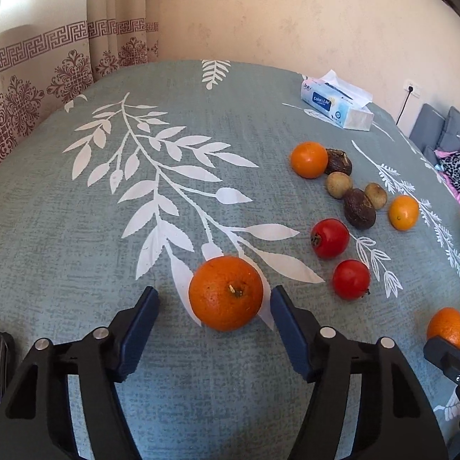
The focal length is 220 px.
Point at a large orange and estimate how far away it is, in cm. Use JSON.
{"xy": [226, 292], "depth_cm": 9.7}
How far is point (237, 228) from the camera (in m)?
0.155
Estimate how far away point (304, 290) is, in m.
0.130
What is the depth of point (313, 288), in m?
0.132
